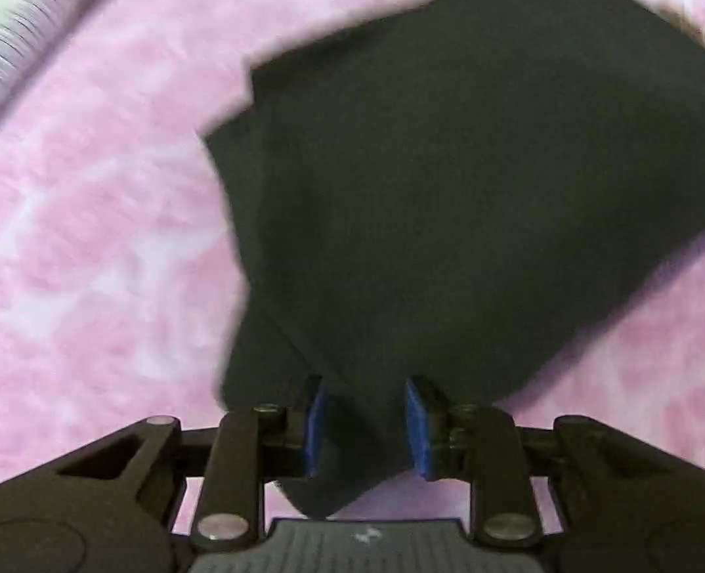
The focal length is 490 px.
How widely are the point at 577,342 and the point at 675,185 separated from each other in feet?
0.295

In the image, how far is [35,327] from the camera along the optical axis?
27.2cm

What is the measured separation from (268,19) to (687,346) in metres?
0.409

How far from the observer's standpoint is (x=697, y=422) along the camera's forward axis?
5.87 inches

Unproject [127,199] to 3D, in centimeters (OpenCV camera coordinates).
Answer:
(-15.5, -5.9, 30.6)

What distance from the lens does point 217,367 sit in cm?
21.9

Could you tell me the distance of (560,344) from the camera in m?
0.176

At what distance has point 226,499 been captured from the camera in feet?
0.227

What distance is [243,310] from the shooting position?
8.79 inches

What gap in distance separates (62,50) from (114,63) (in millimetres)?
200

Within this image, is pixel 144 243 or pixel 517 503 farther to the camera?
pixel 144 243

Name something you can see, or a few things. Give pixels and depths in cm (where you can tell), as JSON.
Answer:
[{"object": "dark folded garment", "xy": [461, 165]}, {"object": "pink floral bedspread", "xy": [47, 243], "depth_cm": 31.3}]

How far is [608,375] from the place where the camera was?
170 millimetres

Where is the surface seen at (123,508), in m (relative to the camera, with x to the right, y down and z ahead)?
(-0.034, 0.033, 0.061)

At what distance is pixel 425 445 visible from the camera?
0.104m

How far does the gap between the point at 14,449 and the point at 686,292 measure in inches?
14.35

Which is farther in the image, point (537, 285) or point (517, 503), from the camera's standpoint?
point (537, 285)

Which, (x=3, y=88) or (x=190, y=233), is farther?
(x=3, y=88)
